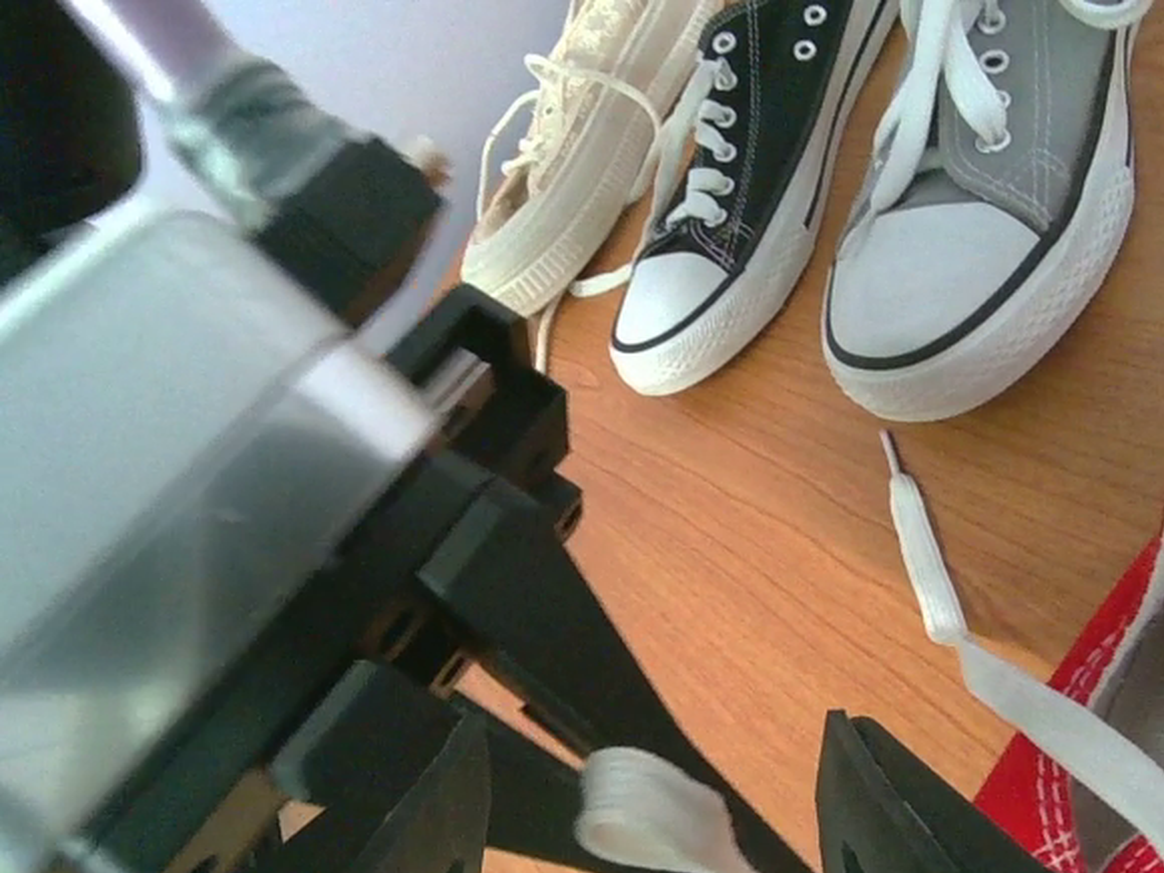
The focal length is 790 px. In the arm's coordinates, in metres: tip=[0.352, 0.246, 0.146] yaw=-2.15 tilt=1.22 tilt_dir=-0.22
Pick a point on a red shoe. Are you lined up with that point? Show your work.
Red shoe: at (1156, 721)
Going straight down, the gripper lands at: (651, 758)
Offset right in the picture ≈ 0.038 m
Offset up in the picture ≈ 0.019 m
Picture right, in the arm's axes = (cos(yaw), sin(yaw)) = (cos(-2.15), sin(-2.15)) = (-0.547, -0.837)
Picture up, in the arm's axes = (-sin(yaw), cos(yaw)) = (0.837, -0.547)
Move = offset right · picture right + offset up · picture up = 0.038 · (-0.547, -0.837) + 0.019 · (0.837, -0.547) = (-0.005, -0.042) m
Target = tip + move = (0.352, 0.246) + (-0.005, -0.042) = (0.347, 0.204) m
Length of the move = √((-0.005)² + (-0.042)²) = 0.042 m
Lined up (within 0.02 m)? 0.042 ≥ 0.02, so no
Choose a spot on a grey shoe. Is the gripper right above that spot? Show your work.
Grey shoe: at (988, 225)
Going straight down, the gripper lands at: (651, 758)
Offset right in the picture ≈ 0.041 m
Offset up in the picture ≈ 0.157 m
Picture right, in the arm's axes = (cos(yaw), sin(yaw)) = (cos(-2.15), sin(-2.15)) = (-0.547, -0.837)
Picture up, in the arm's axes = (-sin(yaw), cos(yaw)) = (0.837, -0.547)
Move = offset right · picture right + offset up · picture up = 0.041 · (-0.547, -0.837) + 0.157 · (0.837, -0.547) = (0.109, -0.120) m
Target = tip + move = (0.352, 0.246) + (0.109, -0.120) = (0.461, 0.126) m
Length of the move = √(0.109² + (-0.120)²) = 0.162 m
Lined up (within 0.02 m)? 0.162 ≥ 0.02, so no
